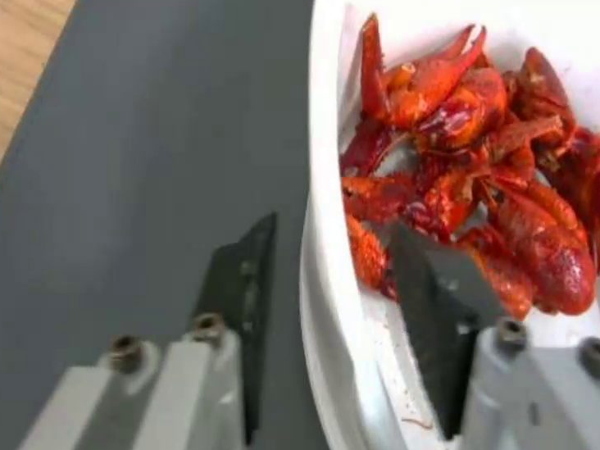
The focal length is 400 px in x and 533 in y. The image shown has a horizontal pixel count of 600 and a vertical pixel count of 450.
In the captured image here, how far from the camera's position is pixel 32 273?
15.0cm

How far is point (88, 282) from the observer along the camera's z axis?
154 millimetres

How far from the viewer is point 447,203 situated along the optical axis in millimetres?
161

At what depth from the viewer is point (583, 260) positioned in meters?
0.15

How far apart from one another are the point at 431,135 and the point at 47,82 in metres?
0.16

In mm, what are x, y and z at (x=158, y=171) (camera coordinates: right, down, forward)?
(-61, -17, 173)

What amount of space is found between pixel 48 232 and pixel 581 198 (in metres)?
0.23

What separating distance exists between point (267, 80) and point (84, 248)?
3.84 inches

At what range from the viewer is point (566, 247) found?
145mm

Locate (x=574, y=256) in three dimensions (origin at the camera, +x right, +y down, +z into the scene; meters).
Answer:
(0.101, 0.009, 0.145)

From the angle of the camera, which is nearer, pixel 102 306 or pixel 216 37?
pixel 102 306

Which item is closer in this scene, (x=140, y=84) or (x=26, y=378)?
(x=26, y=378)

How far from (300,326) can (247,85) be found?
0.288 ft

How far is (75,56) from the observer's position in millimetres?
176

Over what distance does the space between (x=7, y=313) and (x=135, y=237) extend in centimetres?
4.9

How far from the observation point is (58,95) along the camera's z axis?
6.69 inches

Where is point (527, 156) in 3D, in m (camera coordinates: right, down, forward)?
(0.097, -0.022, 0.170)

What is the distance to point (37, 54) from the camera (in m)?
0.17

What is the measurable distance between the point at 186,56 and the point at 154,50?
0.047ft

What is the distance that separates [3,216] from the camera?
0.15 m

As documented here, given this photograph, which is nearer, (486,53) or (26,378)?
(26,378)
